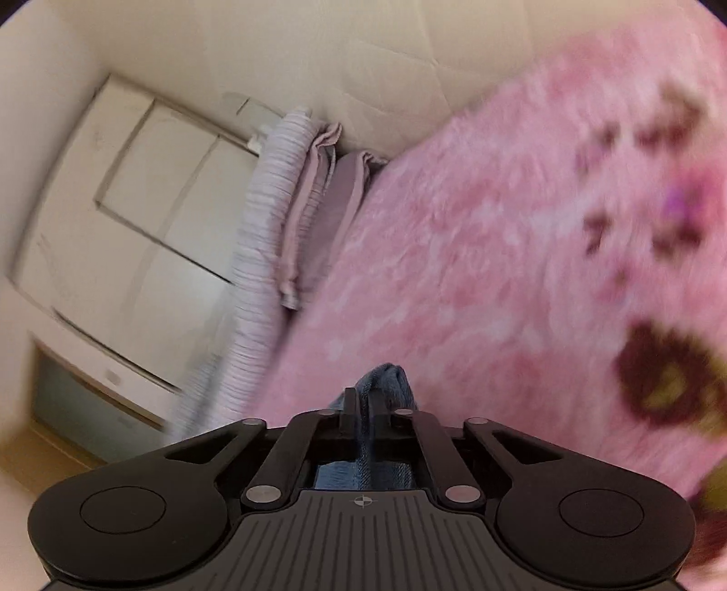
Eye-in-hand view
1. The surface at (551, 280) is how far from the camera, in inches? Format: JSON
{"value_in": 7.2}
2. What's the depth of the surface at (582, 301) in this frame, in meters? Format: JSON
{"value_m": 0.154}
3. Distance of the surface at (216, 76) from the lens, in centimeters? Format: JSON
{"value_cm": 116.9}
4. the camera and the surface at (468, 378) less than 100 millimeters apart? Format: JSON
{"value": false}
